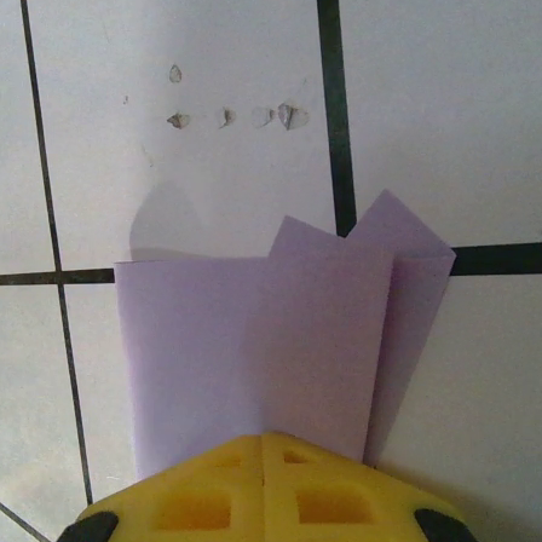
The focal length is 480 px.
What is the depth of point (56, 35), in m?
0.127
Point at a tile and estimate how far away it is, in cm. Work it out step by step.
Pixel: (13, 333)
Edge pixels: (7, 287), (42, 532)
Size in pixels = sqrt((42 - 7)^2 + (532 - 287)^2) = 247 px
Real size ≈ 9.5 cm
Depth = focal length * real size / size in pixels = 480 * 9.5 / 247 = 18.5 cm
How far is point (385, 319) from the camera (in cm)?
7.5
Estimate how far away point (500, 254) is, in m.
0.063
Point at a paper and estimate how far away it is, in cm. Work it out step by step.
Pixel: (253, 345)
Edge pixels: (280, 229), (303, 436)
Size in pixels = sqrt((303 - 280)^2 + (436 - 229)^2) = 208 px
Real size ≈ 3.8 cm
Depth = focal length * real size / size in pixels = 480 * 3.8 / 208 = 8.8 cm
